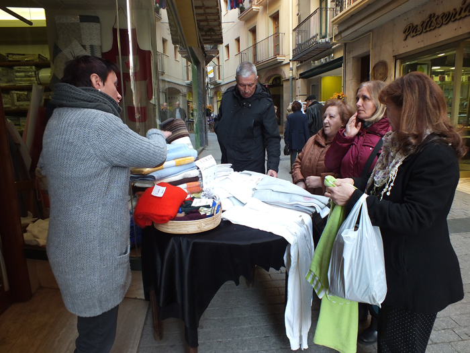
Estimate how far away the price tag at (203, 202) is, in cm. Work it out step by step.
Edges: (192, 202), (212, 203)
True size: about 11.7 cm
Size in the image = sqrt((212 - 192)^2 + (203 - 202)^2) = 20 px
Focal length: about 320 px
Depth = focal length * true size / size in the image = 320 * 11.7 / 20 = 187.2 cm
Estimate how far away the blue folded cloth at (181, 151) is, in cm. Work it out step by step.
Edges: (167, 152), (197, 152)
True size: about 19.9 cm
Size in the image = 197 - 167 = 30 px
Depth = focal length * true size / size in the image = 320 * 19.9 / 30 = 212.3 cm
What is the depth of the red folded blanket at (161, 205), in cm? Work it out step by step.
Edges: (168, 183), (142, 228)
True size: about 28.0 cm
Size in the image = sqrt((168 - 142)^2 + (228 - 183)^2) = 52 px
Depth = focal length * true size / size in the image = 320 * 28.0 / 52 = 172.3 cm
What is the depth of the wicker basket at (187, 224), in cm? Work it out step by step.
Edges: (155, 228), (221, 206)
True size: about 37.9 cm
Size in the image = sqrt((221 - 155)^2 + (228 - 206)^2) = 70 px
Depth = focal length * true size / size in the image = 320 * 37.9 / 70 = 173.3 cm
